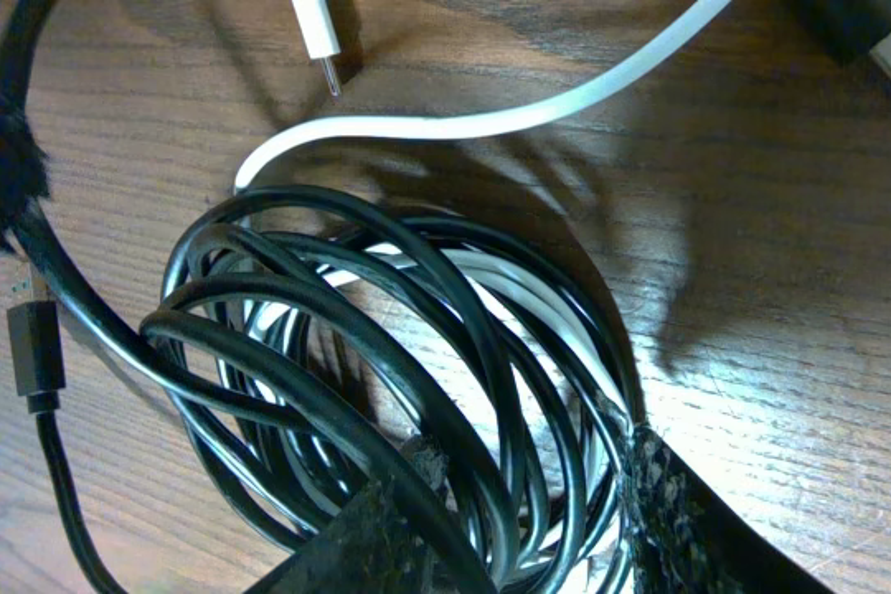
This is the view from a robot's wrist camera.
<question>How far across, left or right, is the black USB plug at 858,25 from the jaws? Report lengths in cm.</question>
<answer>4.8 cm to the right</answer>
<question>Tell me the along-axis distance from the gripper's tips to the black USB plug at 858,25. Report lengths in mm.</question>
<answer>12 mm</answer>
